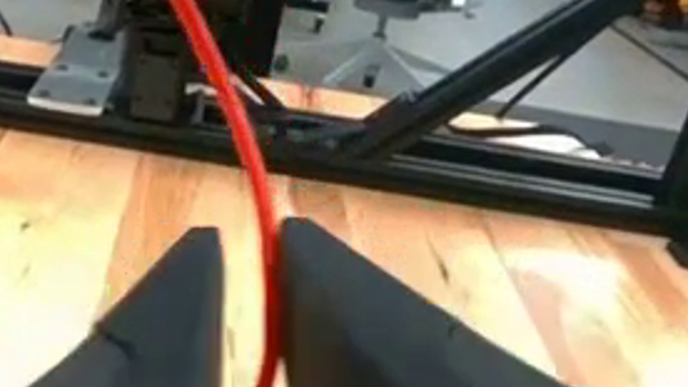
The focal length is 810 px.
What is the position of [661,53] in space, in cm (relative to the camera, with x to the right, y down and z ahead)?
(151.2, -69.4, 428.6)

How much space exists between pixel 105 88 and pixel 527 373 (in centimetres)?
50.4

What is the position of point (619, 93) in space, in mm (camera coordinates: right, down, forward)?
(1077, -411, 3514)

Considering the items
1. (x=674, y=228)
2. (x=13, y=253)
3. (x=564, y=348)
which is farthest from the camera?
(x=674, y=228)

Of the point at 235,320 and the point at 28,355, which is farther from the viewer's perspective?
the point at 235,320

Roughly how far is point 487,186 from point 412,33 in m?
2.79

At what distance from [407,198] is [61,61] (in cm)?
26.4

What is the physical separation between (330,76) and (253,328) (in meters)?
2.54

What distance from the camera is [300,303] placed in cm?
9.0

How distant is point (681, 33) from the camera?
4589 mm

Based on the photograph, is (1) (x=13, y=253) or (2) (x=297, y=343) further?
(1) (x=13, y=253)

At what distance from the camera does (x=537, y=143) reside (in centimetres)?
68.3

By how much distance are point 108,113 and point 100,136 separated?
0.055 ft

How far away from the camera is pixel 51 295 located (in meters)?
0.37

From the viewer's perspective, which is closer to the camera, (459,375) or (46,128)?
(459,375)

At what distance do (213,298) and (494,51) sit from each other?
474mm

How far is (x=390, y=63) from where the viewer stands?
2929 millimetres

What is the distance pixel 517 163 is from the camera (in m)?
0.61

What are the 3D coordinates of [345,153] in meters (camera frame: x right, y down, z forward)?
(-0.002, -0.027, 0.545)

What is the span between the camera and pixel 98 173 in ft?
1.58

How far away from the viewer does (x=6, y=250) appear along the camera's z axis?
38.8 cm

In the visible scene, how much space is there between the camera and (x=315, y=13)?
11.293 feet

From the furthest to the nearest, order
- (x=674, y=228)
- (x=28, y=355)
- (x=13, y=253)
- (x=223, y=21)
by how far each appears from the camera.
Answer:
(x=674, y=228) > (x=223, y=21) > (x=13, y=253) > (x=28, y=355)
